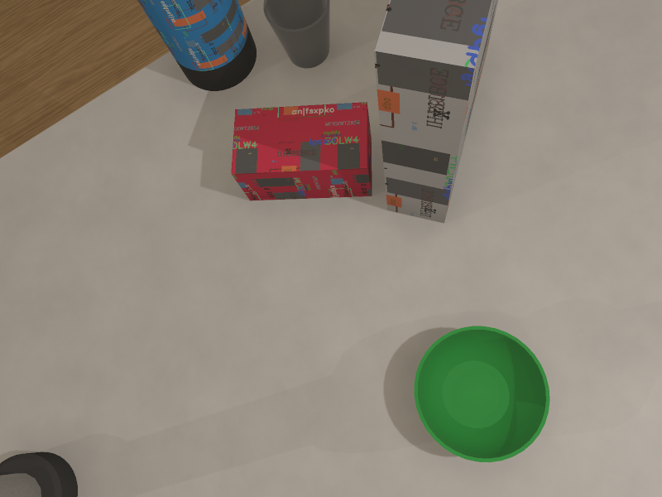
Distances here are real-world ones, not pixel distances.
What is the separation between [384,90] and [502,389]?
30.0cm

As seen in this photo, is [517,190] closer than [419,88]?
No

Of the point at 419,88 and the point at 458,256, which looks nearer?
the point at 419,88

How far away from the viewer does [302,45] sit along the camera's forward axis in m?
0.60

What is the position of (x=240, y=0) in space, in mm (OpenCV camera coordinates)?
(-283, -773, 1819)

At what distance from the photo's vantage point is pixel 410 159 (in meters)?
0.46

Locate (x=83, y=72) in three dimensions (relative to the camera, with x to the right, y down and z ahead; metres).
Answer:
(-0.772, -0.548, 1.815)

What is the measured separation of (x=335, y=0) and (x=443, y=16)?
0.37 meters

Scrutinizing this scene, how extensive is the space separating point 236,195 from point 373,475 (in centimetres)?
30.9

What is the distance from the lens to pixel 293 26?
2.115 feet

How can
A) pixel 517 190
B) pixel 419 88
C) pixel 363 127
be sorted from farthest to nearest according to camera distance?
pixel 517 190
pixel 363 127
pixel 419 88

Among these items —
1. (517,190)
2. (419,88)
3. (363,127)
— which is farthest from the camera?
(517,190)

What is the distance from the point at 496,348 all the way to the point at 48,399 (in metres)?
0.44

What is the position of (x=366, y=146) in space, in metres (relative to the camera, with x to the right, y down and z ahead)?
(0.032, -0.094, 0.536)

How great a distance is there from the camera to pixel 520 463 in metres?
0.51

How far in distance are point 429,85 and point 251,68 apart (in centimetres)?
35.3

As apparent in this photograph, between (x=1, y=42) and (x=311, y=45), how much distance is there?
1.72 metres

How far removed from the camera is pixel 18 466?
52.9 cm

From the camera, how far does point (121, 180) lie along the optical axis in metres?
0.64

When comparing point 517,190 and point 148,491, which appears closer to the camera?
point 148,491

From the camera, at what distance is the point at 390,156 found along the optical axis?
1.533 ft

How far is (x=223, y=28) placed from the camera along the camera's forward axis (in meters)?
0.57

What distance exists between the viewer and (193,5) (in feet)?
1.73
